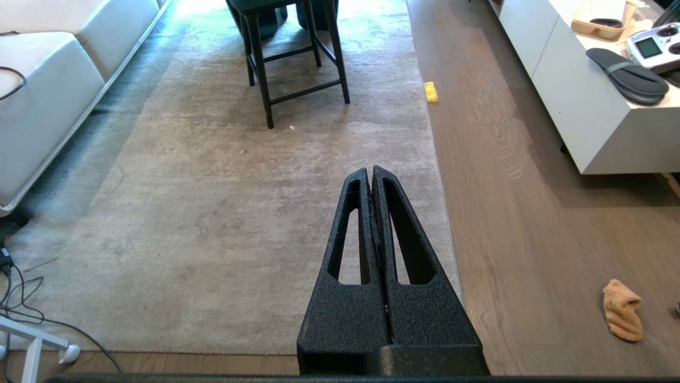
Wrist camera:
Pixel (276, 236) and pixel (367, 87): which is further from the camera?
Pixel (367, 87).
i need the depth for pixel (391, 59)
6.3 ft.
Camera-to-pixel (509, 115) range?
5.2 ft.
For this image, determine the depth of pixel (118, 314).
3.7 ft.
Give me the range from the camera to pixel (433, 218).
4.2 ft.
